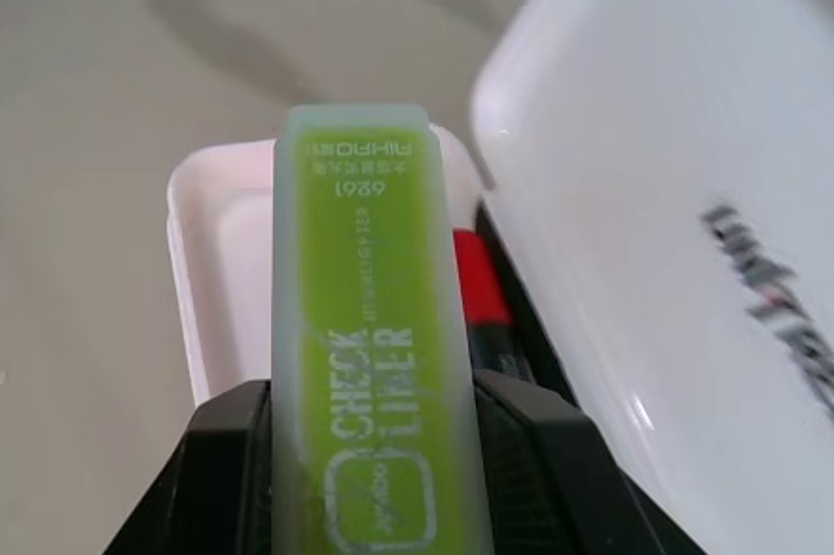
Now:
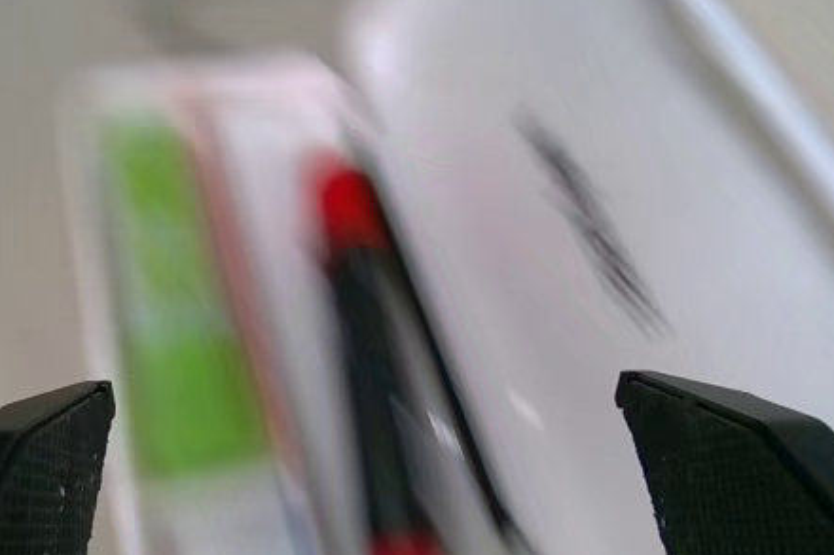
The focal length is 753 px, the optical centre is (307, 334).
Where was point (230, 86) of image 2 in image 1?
hidden
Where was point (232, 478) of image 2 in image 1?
out of view
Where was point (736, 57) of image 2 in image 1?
out of view
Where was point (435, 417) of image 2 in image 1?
hidden
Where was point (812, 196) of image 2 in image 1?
out of view
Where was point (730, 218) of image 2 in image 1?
out of view
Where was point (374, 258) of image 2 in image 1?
[511, 341]
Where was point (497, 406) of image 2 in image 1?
hidden
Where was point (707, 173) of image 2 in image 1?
out of view
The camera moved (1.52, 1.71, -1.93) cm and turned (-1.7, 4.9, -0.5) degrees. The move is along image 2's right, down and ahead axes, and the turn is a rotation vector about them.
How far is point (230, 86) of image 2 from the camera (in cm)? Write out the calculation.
Same point in image 1: hidden, so can't triangulate
Depth by eye ~ 24.4 cm
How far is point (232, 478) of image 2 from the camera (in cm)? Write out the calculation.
Same point in image 1: out of view, so can't triangulate
Depth by eye ~ 18.0 cm
